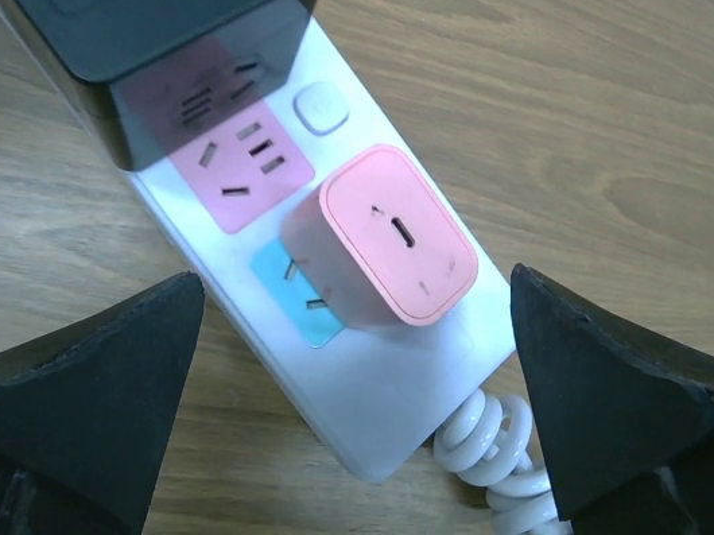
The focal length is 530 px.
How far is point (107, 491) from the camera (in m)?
0.098
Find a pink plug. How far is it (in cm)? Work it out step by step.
Pixel: (375, 239)
Edge pixels: (329, 177), (433, 321)
Apparent size = sqrt((433 - 329)**2 + (321 - 177)**2) = 178 px
Physical size ~ 4.2 cm
Depth = focal length * physical size / apparent size = 530 * 4.2 / 178 = 12.5 cm
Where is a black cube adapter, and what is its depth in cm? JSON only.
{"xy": [162, 3], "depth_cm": 10.1}
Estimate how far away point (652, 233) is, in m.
0.241
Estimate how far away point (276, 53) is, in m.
0.137
